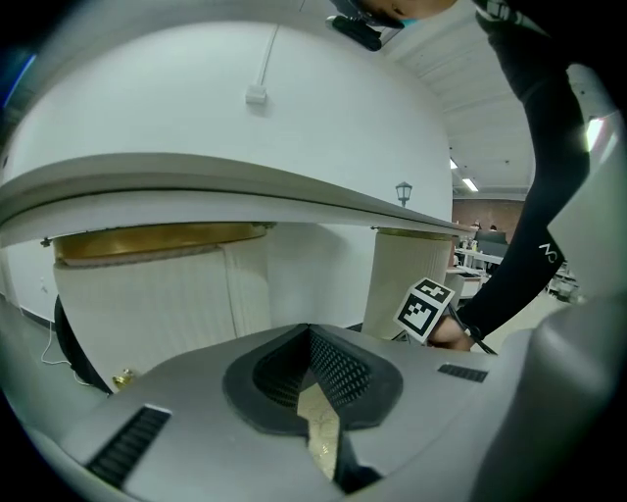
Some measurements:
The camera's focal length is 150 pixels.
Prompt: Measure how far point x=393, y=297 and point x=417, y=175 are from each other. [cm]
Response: 95.2

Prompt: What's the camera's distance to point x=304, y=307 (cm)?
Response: 74.3

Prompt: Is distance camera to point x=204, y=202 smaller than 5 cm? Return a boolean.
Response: False

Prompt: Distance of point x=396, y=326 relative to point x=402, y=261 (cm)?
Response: 24.3

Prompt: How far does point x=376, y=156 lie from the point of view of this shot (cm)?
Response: 71.7

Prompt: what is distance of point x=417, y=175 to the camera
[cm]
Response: 86.9

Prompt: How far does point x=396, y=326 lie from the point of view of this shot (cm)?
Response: 45.4

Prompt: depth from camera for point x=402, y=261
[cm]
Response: 42.2

